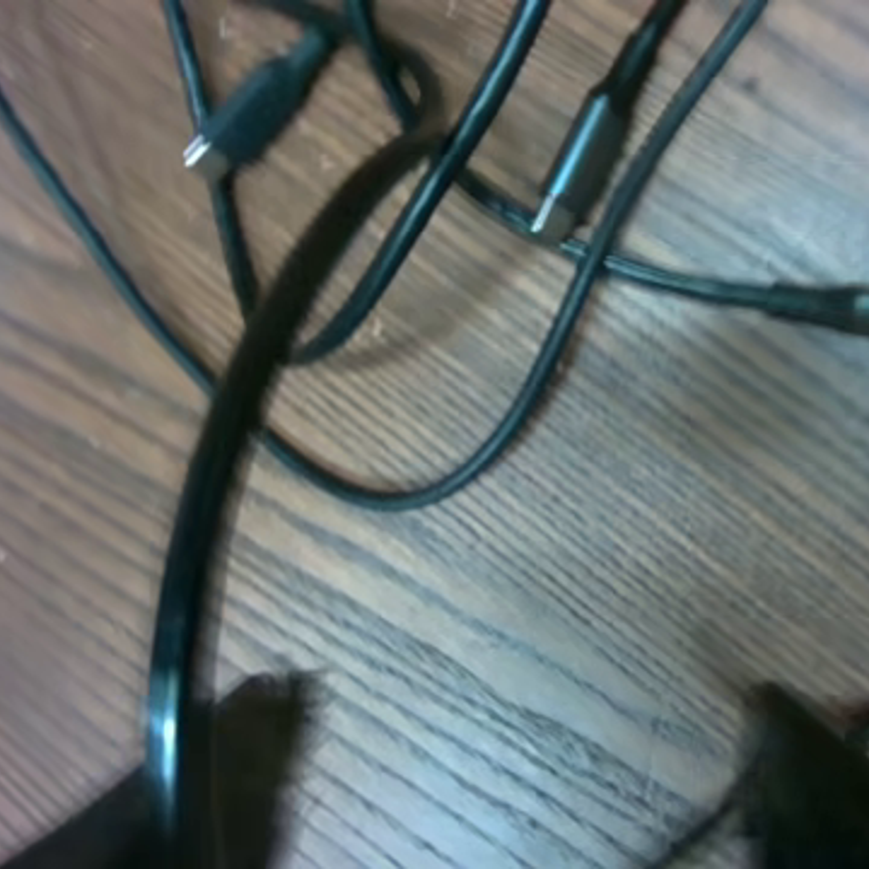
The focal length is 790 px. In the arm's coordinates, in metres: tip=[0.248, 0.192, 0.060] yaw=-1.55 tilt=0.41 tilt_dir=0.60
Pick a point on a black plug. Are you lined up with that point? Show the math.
Black plug: at (254, 117)
Going straight down, the gripper lands at: (613, 566)
Gap right in the picture ≈ -0.081 m
Gap up in the picture ≈ 0.098 m
Picture right, in the arm's axes = (cos(yaw), sin(yaw)) = (cos(-1.55), sin(-1.55)) = (0.021, -1.000)
Picture up, in the arm's axes = (-sin(yaw), cos(yaw)) = (1.000, 0.021)
Move = gap right × picture right + gap up × picture up = -0.081 × (0.021, -1.000) + 0.098 × (1.000, 0.021) = (0.096, 0.083) m
New position = tip + move = (0.248, 0.192) + (0.096, 0.083) = (0.344, 0.275) m
Distance to move = √(0.096² + 0.083²) = 0.127 m
Lined up (within 0.02 m)? 0.127 ≥ 0.02, so no
